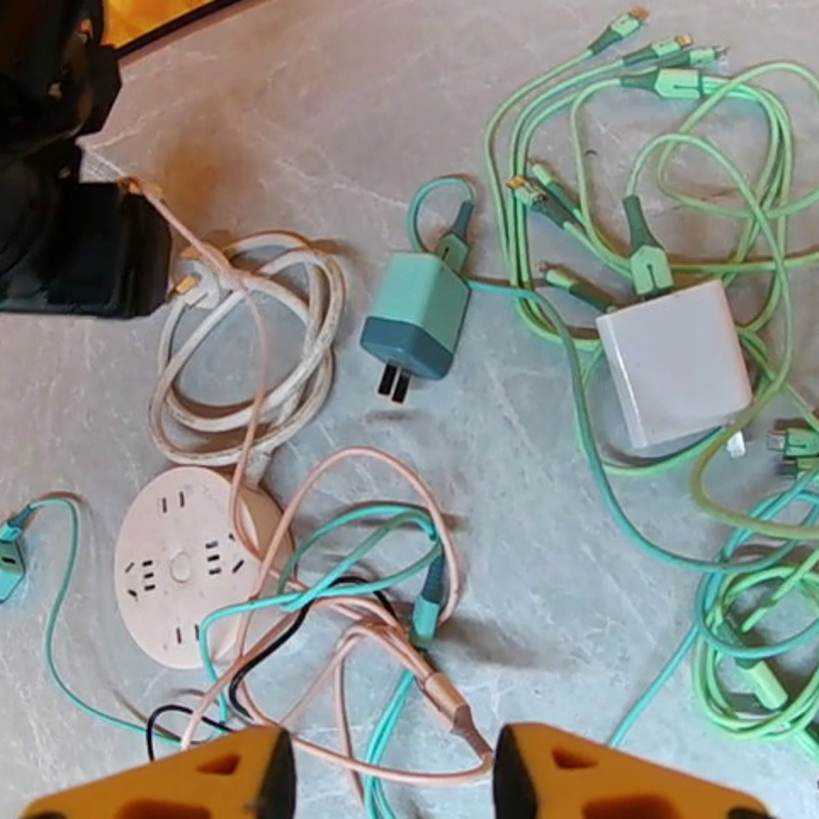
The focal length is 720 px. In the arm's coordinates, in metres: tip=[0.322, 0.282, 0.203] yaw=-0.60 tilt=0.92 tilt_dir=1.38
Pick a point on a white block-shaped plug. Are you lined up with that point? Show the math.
White block-shaped plug: at (682, 384)
Spot straight below the gripper: (632, 646)
Gap right in the picture ≈ 0.031 m
Gap up in the picture ≈ 0.091 m
Picture right, in the arm's axes = (cos(yaw), sin(yaw)) = (cos(-0.60), sin(-0.60)) = (0.825, -0.565)
Picture up, in the arm's axes = (-sin(yaw), cos(yaw)) = (0.565, 0.825)
Move = gap right * picture right + gap up * picture up = 0.031 * (0.825, -0.565) + 0.091 * (0.565, 0.825) = (0.077, 0.058) m
New position = tip + move = (0.322, 0.282) + (0.077, 0.058) = (0.399, 0.340) m
Distance to move = sqrt(0.077^2 + 0.058^2) = 0.096 m
Lined up (within 0.02 m)? 0.096 >= 0.02, so no
